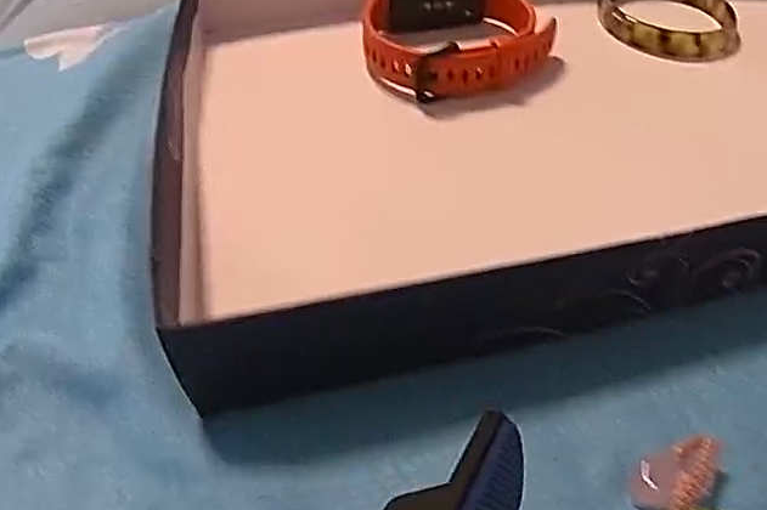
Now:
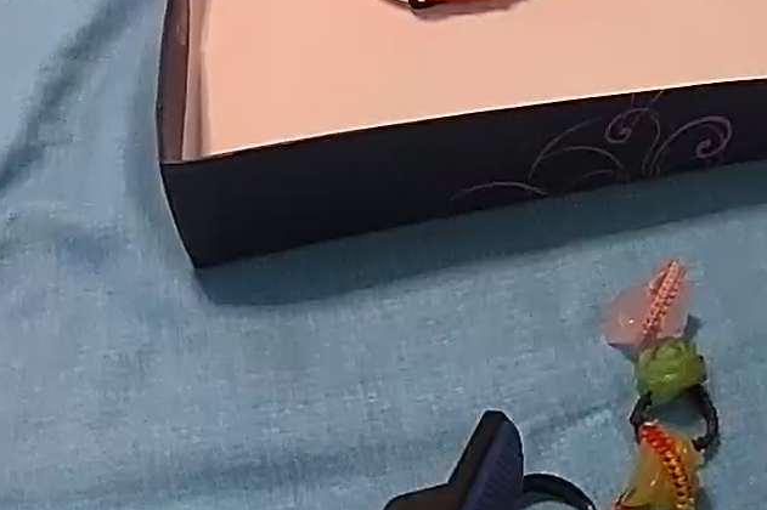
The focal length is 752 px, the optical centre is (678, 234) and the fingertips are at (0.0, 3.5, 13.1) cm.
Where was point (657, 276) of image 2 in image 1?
[684, 442]
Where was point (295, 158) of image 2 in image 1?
[300, 318]
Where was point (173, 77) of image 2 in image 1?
[167, 206]
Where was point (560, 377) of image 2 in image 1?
out of view
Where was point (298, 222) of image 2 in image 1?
[306, 376]
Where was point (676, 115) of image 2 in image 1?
[703, 252]
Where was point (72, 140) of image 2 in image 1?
[66, 257]
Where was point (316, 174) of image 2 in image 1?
[324, 326]
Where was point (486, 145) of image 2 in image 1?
[504, 292]
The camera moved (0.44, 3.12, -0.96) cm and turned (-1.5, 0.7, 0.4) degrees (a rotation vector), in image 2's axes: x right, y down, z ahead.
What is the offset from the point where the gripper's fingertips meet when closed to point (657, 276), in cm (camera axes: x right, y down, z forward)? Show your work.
Same point in image 1: (684, 442)
Lens distortion: small
Without the rotation = (684, 442) rotated by (1.5, -0.7, -0.4) degrees = (676, 421)
Shift in y = 421 - 276 = 145 px
Pixels from centre = 421 - 234 = 187 px
Depth = (focal length · move down - pixels from centre · move ahead) / shift = (752 · 3.12 - 187 · (-0.96)) / 145 = (2346.24 - (-179.52)) / 145 = 2525.76 / 145 = 17.4 cm
Right of the camera = (x - centre x) · depth / focal length = (657 - 678) · 17.4 / 752 = -0.5 cm
Down from the camera = (y - centre y) · depth / focal length = (276 - 234) · 17.4 / 752 = 1.0 cm
Offset = (right, down, depth) - fingertips = (-0.5, 1.0, 17.4) - (0.0, 3.5, 13.1) = (-0.5, -2.5, 4.3) cm
Would the fingertips close on that exact spot? no
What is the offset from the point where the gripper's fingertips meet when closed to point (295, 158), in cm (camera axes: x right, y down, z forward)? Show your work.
Same point in image 1: (300, 318)
Lens distortion: too large to triangulate
Depth by eye ≈ 14.9 cm
Right of the camera ≈ -8.4 cm
Down from the camera ≈ -1.7 cm
Offset = (right, down, depth) - fingertips = (-8.4, -1.7, 14.9) - (0.0, 3.5, 13.1) = (-8.4, -5.2, 1.8) cm
Would the fingertips close on that exact spot? no
